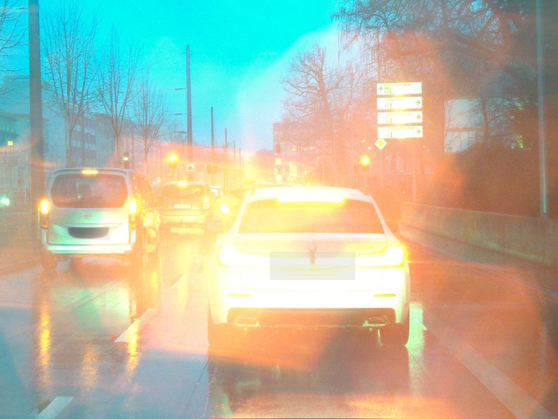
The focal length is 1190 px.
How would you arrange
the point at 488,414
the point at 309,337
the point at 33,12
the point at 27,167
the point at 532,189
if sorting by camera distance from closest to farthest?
the point at 488,414
the point at 309,337
the point at 27,167
the point at 33,12
the point at 532,189

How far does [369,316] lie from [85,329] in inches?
438

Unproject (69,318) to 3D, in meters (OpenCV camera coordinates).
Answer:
(-3.53, 1.82, 20.22)

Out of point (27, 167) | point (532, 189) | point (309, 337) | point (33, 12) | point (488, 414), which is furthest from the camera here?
point (532, 189)

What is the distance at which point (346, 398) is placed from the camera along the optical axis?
9.93 meters

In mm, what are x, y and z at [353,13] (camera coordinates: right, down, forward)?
(2883, -7574, 46470)

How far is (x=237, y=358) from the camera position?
10.0 m

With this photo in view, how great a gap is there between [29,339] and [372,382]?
37.0 feet

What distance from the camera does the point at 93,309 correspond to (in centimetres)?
2028

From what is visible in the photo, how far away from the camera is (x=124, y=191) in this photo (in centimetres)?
2035

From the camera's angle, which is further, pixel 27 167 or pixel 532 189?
pixel 532 189

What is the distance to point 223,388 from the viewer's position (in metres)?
9.88

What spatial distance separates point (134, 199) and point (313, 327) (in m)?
10.8

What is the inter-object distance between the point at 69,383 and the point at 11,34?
8.72 meters

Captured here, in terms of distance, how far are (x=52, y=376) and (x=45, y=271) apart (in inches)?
69.4

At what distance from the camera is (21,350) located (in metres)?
20.1

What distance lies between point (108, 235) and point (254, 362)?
10.8 meters

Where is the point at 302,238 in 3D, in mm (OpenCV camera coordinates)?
(195, 241, 9994)

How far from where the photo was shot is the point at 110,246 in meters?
20.3

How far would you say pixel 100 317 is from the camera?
20.3 m

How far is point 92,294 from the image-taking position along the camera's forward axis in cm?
2028

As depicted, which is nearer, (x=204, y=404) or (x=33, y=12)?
(x=204, y=404)

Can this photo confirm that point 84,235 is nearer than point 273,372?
No
